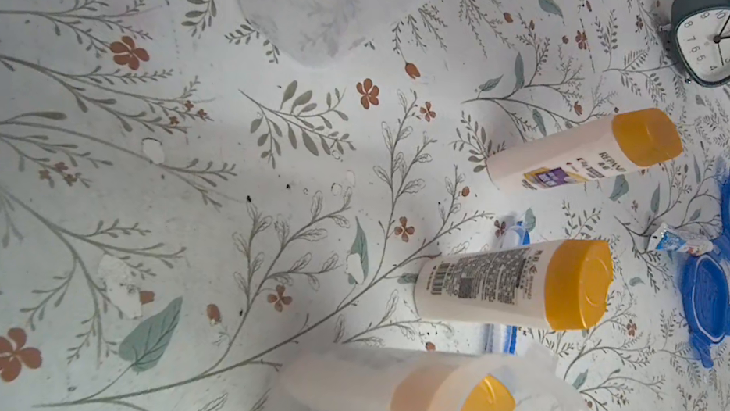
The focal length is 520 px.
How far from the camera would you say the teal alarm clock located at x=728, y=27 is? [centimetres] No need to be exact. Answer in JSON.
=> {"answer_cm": 50}
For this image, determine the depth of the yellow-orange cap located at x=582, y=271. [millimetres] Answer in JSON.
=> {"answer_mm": 229}
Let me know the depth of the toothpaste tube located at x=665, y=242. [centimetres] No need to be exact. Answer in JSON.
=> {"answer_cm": 47}
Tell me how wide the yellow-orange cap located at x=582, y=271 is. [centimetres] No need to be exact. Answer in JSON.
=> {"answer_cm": 3}
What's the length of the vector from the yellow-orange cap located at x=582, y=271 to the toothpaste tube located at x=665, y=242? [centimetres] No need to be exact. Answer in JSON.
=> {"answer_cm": 29}
